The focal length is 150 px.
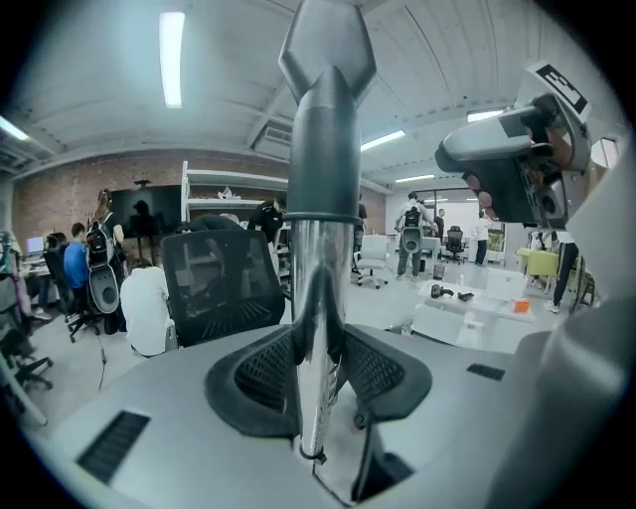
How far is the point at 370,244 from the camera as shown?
290.2 cm

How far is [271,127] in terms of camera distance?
2.081 m

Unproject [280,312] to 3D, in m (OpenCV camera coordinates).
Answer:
(-0.193, 0.316, 0.748)

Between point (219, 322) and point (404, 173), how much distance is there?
5.955 metres

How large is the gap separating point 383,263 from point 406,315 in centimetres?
110.9

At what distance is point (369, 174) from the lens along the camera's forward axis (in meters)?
4.795

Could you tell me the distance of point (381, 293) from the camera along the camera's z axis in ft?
7.605

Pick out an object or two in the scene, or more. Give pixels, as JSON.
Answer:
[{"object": "vacuum wand", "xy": [317, 287]}]

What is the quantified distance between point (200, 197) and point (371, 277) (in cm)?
347.6

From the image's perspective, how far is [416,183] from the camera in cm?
511.2

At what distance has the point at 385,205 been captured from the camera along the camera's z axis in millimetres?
6360

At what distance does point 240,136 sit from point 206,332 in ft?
11.448

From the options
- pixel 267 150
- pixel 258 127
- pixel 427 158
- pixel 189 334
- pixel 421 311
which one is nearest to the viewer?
pixel 189 334

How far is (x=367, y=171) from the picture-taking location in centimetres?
466.3

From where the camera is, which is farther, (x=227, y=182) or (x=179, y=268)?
(x=227, y=182)

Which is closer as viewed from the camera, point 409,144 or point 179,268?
point 179,268

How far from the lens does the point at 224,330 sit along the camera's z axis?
556 mm

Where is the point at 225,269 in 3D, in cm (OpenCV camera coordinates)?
(-41.9, 7.9, 61.9)
